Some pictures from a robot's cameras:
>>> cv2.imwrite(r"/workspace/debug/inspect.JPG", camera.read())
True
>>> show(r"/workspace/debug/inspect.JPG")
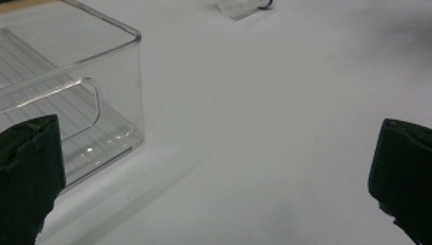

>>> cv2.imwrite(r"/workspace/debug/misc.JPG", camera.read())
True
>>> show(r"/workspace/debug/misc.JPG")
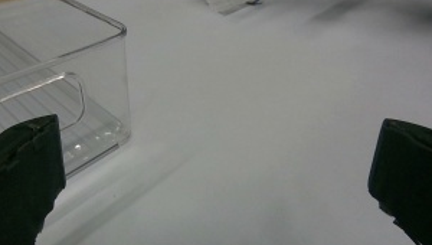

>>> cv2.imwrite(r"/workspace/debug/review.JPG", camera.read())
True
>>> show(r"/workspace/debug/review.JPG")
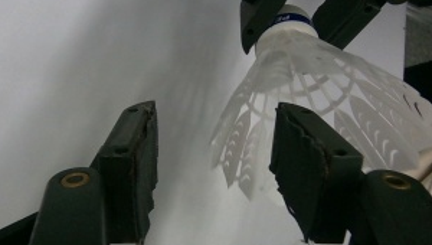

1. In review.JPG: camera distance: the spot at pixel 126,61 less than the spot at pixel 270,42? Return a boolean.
False
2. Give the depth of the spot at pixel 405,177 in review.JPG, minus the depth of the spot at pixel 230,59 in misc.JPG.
-237mm
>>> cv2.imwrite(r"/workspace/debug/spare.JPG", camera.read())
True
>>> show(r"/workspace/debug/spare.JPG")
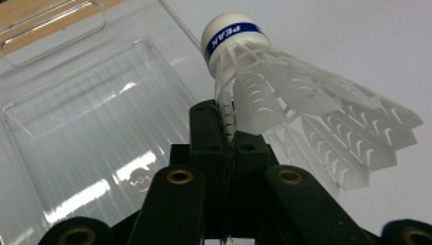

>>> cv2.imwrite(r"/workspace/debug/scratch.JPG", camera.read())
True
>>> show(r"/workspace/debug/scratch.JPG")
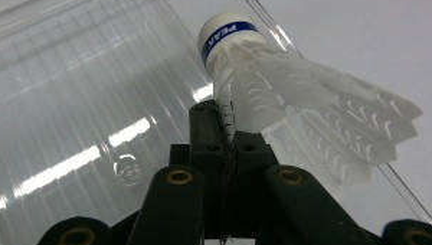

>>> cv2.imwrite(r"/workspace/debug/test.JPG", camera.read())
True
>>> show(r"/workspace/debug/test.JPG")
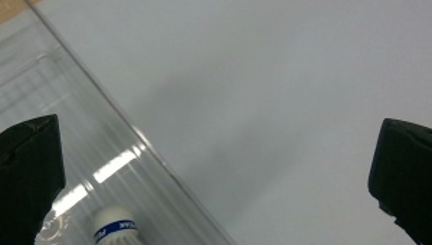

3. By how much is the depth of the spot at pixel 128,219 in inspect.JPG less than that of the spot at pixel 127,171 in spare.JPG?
79mm
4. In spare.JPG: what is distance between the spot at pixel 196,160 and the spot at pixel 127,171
180mm
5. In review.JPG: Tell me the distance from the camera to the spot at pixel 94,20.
201mm
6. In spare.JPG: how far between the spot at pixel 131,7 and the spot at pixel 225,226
290mm
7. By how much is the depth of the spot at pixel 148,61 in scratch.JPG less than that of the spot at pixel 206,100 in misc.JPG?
58mm
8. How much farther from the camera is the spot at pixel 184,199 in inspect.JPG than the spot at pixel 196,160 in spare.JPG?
100mm
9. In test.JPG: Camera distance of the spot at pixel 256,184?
227mm
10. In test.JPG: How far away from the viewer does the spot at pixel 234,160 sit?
232mm
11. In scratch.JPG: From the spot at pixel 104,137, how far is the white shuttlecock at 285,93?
123mm
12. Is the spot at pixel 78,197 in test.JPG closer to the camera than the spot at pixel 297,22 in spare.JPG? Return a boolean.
True
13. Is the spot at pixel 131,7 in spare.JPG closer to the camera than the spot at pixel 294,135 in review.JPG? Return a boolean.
False
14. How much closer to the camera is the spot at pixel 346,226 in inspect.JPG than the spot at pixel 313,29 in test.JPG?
104mm
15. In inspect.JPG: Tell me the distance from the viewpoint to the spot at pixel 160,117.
238mm
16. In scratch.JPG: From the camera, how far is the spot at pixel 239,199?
84mm
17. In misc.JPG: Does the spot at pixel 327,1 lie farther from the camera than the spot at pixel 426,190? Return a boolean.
True
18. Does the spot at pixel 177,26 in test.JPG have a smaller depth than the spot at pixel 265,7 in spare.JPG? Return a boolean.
True
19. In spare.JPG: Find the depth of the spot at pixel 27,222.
224mm
